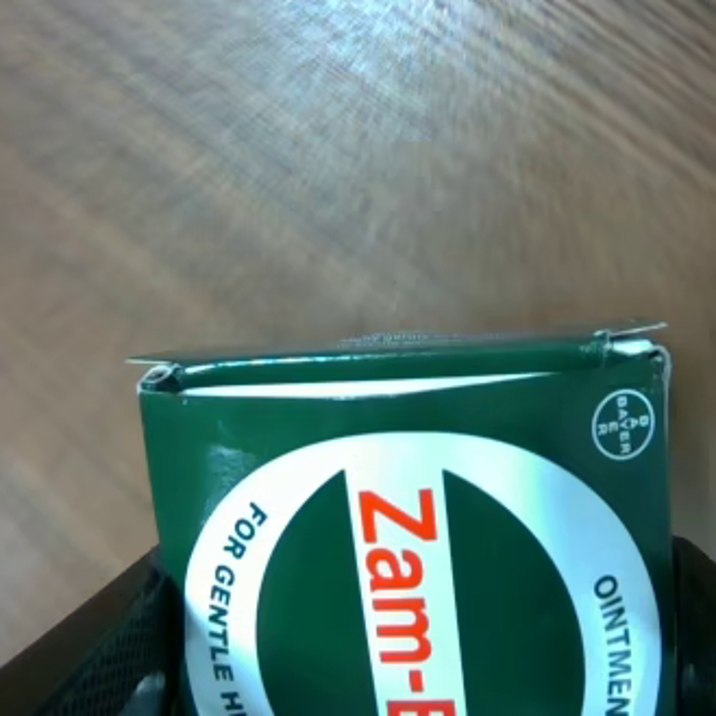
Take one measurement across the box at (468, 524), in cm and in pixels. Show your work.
Real size ≈ 5.5 cm
Edge pixels: (159, 529), (666, 522)
Size in pixels = √((666 − 159)² + (529 − 522)²) = 507 px
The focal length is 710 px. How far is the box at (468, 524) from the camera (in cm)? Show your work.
Depth = focal length × real size / size in pixels = 710 × 5.5 / 507 = 7.7 cm
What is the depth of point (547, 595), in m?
0.07
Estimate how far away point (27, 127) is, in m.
0.13
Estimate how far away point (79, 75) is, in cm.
12.4
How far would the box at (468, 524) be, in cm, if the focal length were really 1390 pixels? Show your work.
Depth = focal length × real size / size in pixels = 1390 × 5.5 / 507 = 15.1 cm
